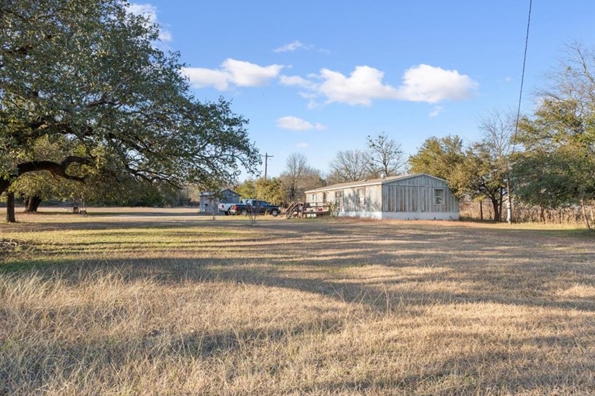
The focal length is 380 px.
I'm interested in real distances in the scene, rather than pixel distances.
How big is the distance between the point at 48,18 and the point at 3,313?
18.0ft

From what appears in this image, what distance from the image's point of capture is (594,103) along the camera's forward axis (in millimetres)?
17698

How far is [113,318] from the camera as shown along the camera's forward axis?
408 cm

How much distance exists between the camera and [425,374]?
2.73 meters

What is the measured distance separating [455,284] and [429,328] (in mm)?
2406

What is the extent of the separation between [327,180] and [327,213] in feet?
70.1

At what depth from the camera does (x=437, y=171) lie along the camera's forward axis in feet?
101

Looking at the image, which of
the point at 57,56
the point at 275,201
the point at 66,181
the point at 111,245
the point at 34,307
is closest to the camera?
the point at 34,307

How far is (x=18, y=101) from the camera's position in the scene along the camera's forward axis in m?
7.63

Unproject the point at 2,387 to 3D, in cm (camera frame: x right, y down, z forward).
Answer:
(-201, 130, 272)

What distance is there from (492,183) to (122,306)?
27.5m

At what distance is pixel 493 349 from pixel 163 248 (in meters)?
9.39

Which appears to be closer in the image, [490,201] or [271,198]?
[490,201]

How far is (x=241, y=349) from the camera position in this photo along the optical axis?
3.28 meters

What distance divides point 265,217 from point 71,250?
79.0ft

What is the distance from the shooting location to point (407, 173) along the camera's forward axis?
44.1m

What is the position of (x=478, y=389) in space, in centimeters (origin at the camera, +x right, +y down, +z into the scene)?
(121, 128, 250)

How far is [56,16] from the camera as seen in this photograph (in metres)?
7.22

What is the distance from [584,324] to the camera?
380 cm

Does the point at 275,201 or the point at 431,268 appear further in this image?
the point at 275,201

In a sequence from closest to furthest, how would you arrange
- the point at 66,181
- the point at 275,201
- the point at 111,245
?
the point at 111,245
the point at 66,181
the point at 275,201

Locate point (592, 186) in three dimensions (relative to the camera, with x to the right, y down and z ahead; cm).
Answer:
(1152, -46, 1437)

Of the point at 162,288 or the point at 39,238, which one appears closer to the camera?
the point at 162,288
